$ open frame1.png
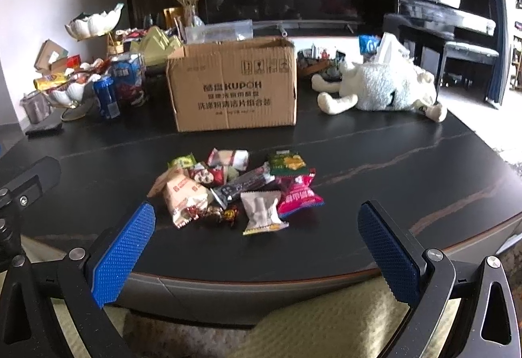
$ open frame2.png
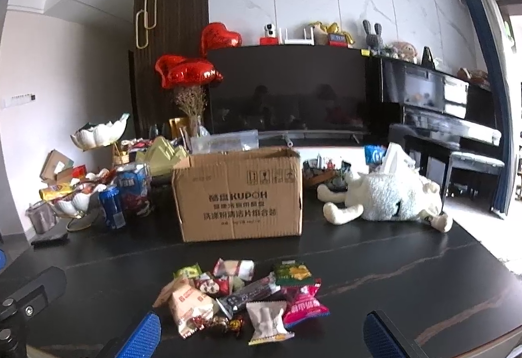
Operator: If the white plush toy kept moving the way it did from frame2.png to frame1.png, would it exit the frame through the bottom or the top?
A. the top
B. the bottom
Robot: A.
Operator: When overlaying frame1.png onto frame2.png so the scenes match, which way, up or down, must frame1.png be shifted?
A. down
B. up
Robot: A.
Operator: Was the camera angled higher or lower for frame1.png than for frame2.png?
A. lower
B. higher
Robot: A.
